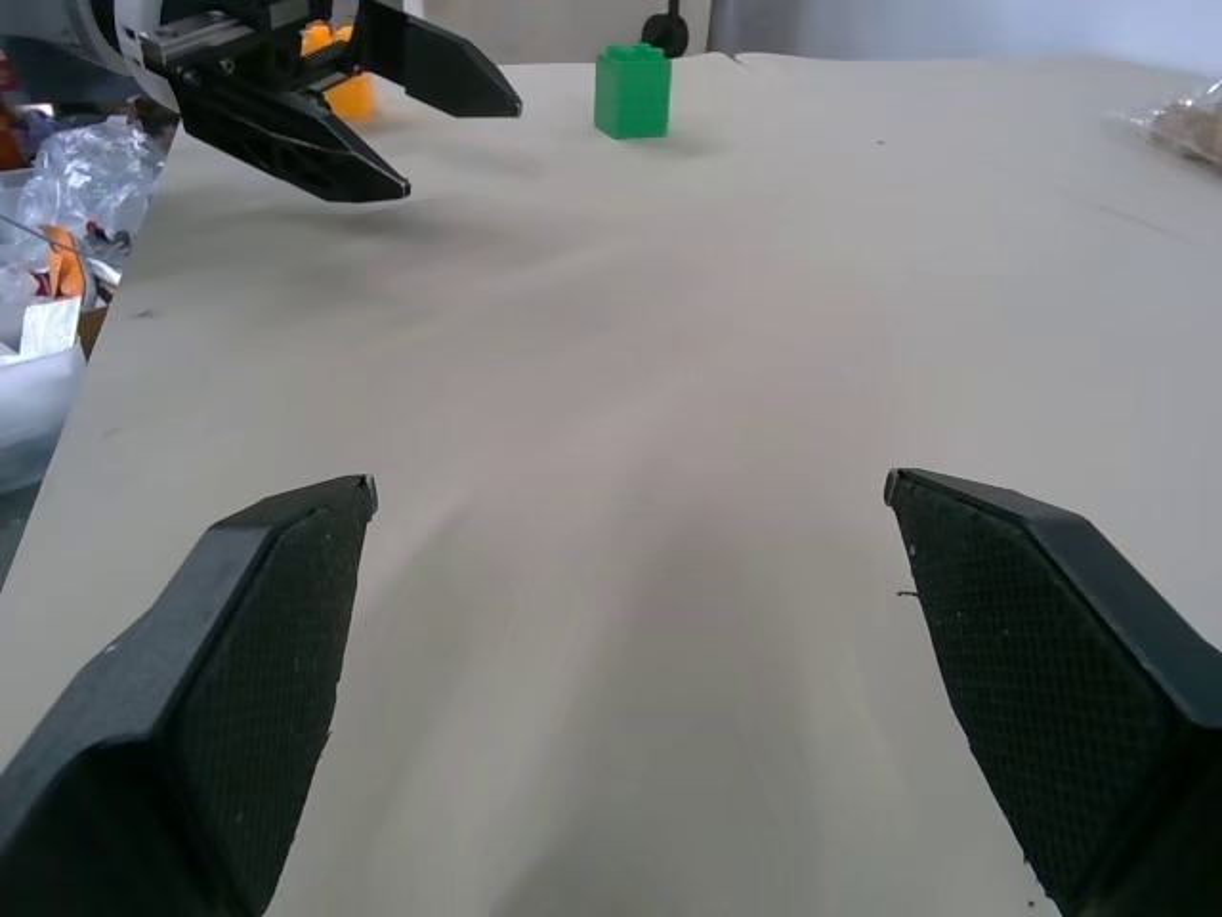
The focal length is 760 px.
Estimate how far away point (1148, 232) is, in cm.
31.9
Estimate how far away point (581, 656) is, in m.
0.129
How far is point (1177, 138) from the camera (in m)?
0.420
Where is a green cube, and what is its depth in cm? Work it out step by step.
Pixel: (631, 75)
Endpoints: (597, 90), (670, 93)
Span in the image = √((670 − 597)² + (93 − 90)²) = 73 px
True span ≈ 3.8 cm
Depth = focal length × true span ÷ span in the image = 760 × 3.8 ÷ 73 = 39.6 cm
